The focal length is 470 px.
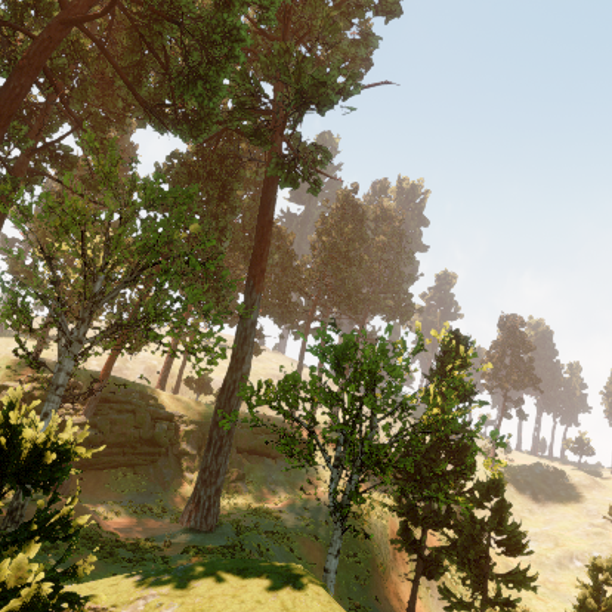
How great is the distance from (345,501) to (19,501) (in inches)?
522

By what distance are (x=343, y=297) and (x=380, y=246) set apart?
1659cm

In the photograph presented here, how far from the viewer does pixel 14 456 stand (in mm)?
4912

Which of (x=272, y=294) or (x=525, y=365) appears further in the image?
(x=525, y=365)

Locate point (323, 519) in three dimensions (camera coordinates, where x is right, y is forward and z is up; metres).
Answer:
(1.05, 28.95, -13.31)

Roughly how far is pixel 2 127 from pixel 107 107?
15.2 meters

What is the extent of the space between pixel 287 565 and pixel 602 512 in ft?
215

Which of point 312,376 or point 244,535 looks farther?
point 244,535

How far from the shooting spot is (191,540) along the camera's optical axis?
23813 mm

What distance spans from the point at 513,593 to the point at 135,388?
32.5m

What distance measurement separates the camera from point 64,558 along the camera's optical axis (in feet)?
16.4

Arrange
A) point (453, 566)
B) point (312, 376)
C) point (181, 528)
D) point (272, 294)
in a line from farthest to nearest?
point (272, 294)
point (453, 566)
point (181, 528)
point (312, 376)

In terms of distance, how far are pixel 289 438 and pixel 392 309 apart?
180ft

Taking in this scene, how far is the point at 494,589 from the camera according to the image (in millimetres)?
32039

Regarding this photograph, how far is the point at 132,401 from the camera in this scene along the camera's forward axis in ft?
111

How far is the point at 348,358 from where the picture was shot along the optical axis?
15.2 m

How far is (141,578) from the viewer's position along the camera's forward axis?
7.76 m

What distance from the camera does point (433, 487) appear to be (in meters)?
23.6

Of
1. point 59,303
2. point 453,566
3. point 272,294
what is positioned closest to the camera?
point 59,303

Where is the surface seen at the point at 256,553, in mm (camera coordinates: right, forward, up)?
(-2441, 22850, -12208)

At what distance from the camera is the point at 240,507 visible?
3374cm

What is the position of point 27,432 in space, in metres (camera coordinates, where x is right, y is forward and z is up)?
(-3.06, 5.15, -1.40)

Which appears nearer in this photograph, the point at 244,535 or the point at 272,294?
the point at 244,535
